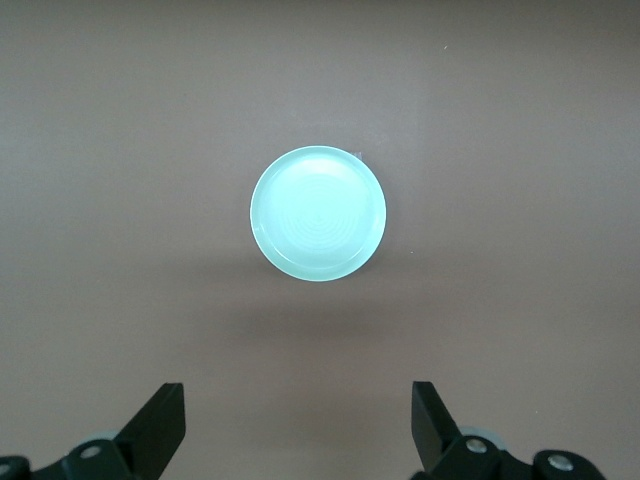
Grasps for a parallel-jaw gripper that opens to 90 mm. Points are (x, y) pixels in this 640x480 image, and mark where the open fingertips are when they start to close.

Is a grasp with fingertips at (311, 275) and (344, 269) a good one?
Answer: No

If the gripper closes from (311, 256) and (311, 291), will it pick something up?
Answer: Yes

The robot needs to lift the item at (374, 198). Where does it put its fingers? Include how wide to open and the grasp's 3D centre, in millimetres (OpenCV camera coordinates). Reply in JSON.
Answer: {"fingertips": [[352, 232], [381, 259]], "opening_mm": 56, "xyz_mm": [61, 3, 546]}

